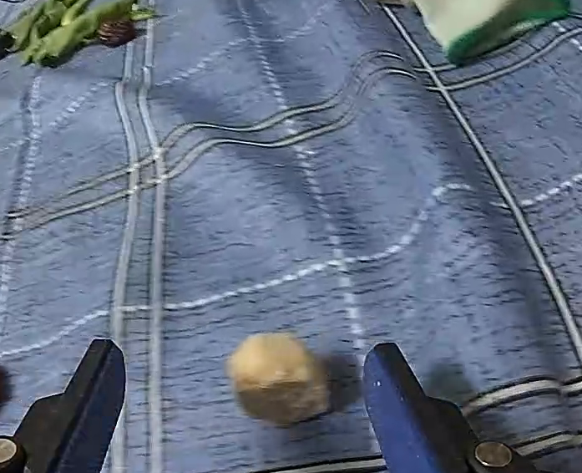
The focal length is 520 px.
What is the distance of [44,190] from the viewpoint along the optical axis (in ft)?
0.832

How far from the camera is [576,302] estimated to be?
145mm

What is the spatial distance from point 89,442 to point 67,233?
16.5 cm

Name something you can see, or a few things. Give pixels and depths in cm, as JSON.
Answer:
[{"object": "blue plaid tablecloth", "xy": [300, 160], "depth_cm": 21.5}]

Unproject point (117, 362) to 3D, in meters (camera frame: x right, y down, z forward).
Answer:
(-0.038, 0.028, 0.107)

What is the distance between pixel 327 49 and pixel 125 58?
148 millimetres

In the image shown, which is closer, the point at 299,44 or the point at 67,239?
the point at 67,239

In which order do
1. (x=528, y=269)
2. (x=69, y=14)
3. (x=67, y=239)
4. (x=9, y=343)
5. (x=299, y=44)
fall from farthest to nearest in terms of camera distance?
(x=69, y=14) → (x=299, y=44) → (x=67, y=239) → (x=9, y=343) → (x=528, y=269)

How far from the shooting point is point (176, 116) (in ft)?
0.799

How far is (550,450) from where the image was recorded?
0.356 ft

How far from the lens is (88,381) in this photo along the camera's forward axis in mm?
92

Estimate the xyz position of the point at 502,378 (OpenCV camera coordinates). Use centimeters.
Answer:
(5.4, 3.6, 12.0)

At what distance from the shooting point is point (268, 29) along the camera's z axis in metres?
0.280

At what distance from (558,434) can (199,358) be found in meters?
0.117

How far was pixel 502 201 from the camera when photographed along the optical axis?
17.4 cm

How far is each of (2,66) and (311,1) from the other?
0.286 m

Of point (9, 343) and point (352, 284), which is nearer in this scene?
point (352, 284)

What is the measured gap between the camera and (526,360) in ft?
0.402
